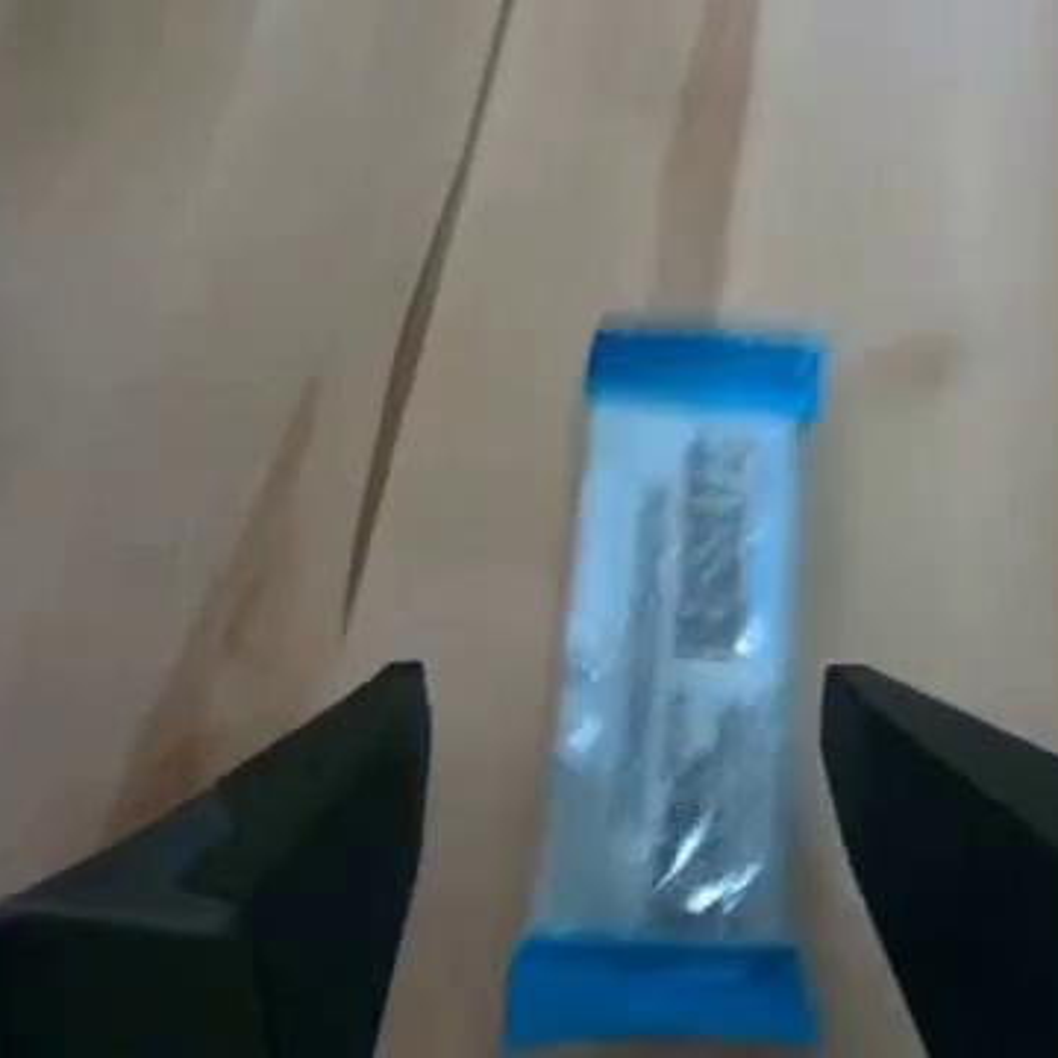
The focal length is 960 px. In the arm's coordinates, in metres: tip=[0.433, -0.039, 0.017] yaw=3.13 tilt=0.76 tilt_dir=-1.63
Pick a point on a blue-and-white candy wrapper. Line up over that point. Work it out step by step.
Blue-and-white candy wrapper: pixel (674, 683)
Going straight down, the gripper lands at: (616, 730)
Gap right in the image ≈ 0.008 m
Gap up in the image ≈ 0.006 m
Image right, in the arm's axes = (cos(yaw), sin(yaw)) = (cos(3.13), sin(3.13)) = (-1.000, 0.012)
Image up, in the arm's axes = (-sin(yaw), cos(yaw)) = (-0.012, -1.000)
Move = gap right × image right + gap up × image up = 0.008 × (-1.000, 0.012) + 0.006 × (-0.012, -1.000) = (-0.008, -0.006) m
New position = tip + move = (0.433, -0.039) + (-0.008, -0.006) = (0.425, -0.045) m
Length of the move = √((-0.008)² + (-0.006)²) = 0.010 m
Already lined up (within 0.02 m)? 0.010 < 0.02, so yes
